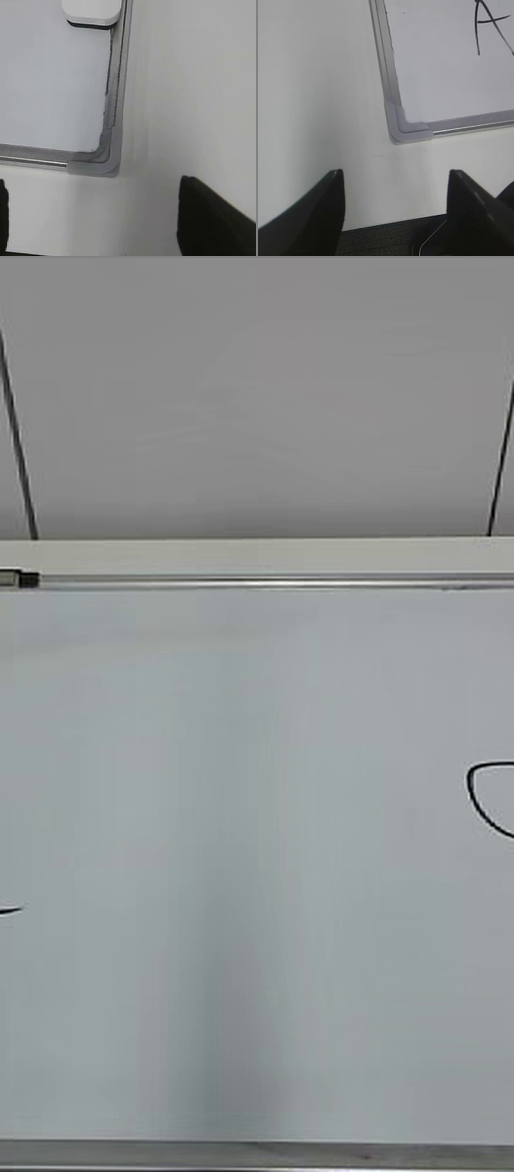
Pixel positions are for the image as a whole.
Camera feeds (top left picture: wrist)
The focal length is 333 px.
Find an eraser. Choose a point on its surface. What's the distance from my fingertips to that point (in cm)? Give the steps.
Where the fingertips would meet: at (92, 201), depth ≈ 12.1 cm
Eraser: at (92, 0), depth ≈ 33.8 cm
Forward = object depth − fingertip depth = 33.8 − 12.1 = 21.7 cm
Right of the fingertips ≈ -0.2 cm
Down from the fingertips ≈ -15.7 cm
Distance = √(forward² + right² + down²) = √(21.7² + (-0.2)² + (-15.7)²) = 26.8 cm
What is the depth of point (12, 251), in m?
0.289
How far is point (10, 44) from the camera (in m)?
0.351
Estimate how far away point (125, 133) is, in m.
0.324
